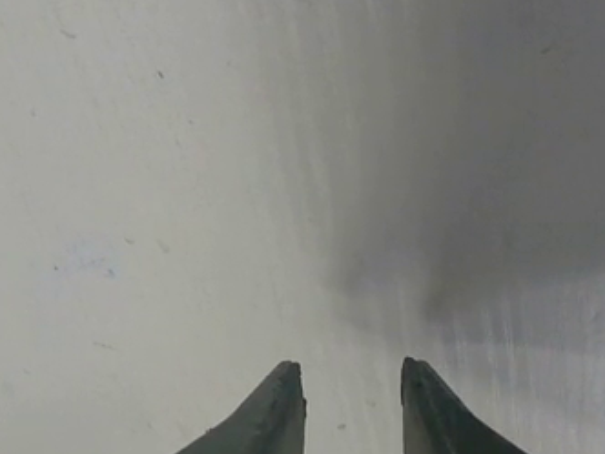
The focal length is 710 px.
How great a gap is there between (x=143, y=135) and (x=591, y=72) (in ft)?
0.324

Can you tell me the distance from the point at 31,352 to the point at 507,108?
0.203 m

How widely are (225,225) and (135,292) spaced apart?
0.049m

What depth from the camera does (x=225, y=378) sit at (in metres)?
0.204

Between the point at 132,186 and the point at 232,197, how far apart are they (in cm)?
3.0

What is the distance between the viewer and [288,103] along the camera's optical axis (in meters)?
0.139

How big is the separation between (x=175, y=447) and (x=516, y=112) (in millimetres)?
179

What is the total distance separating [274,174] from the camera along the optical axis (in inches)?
5.95

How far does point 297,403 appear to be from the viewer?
0.126m

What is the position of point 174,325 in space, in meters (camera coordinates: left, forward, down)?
(0.036, 0.202, 0.028)

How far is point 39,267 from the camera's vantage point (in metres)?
0.222

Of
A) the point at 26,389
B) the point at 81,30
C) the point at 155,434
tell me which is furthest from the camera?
the point at 26,389

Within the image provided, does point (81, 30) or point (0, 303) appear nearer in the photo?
point (81, 30)

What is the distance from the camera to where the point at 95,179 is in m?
0.184

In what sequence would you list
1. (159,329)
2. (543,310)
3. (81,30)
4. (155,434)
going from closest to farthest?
(543,310), (81,30), (159,329), (155,434)

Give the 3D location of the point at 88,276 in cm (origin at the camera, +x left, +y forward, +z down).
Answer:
(6.2, 21.1, 1.5)

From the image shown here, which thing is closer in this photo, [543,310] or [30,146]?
[543,310]

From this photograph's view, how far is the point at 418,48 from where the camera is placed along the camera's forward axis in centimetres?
11.9

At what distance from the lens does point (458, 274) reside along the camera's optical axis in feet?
0.461

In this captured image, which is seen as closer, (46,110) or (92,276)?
(46,110)

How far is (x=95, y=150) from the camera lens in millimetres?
177

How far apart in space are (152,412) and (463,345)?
0.129m

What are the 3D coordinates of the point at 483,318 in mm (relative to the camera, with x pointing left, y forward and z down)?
(-37, 143, 19)
